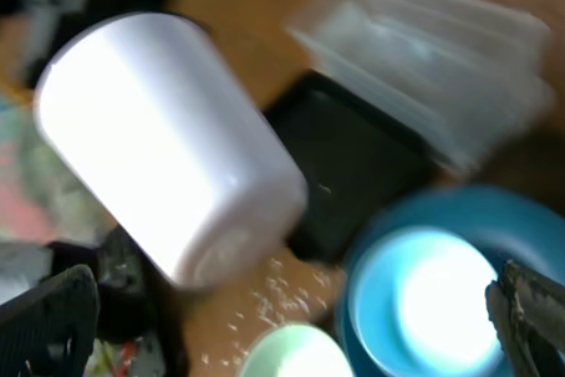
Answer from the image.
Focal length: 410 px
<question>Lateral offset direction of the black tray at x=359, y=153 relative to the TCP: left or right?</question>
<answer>right</answer>
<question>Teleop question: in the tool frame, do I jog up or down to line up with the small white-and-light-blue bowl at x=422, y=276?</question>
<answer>down</answer>
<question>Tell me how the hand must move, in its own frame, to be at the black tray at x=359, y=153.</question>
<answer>right: 8.7 centimetres, then down: 14.2 centimetres, then forward: 38.9 centimetres</answer>
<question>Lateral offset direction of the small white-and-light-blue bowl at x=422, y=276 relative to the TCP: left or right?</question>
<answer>right</answer>
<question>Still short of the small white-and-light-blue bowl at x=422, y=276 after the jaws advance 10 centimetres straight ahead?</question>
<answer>yep</answer>
